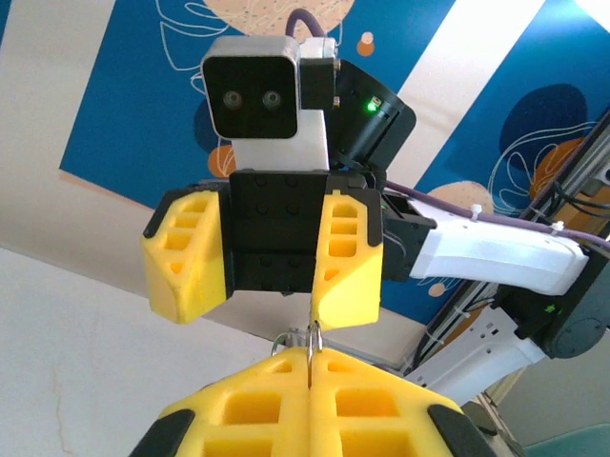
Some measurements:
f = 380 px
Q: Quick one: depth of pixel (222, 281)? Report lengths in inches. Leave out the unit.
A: 7.3
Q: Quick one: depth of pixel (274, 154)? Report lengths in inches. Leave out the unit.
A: 7.7
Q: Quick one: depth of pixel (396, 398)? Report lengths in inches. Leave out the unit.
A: 2.7
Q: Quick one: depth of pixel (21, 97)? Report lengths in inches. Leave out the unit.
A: 21.2
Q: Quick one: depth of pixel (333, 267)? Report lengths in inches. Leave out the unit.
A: 5.3
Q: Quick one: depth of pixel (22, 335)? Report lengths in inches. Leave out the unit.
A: 18.5
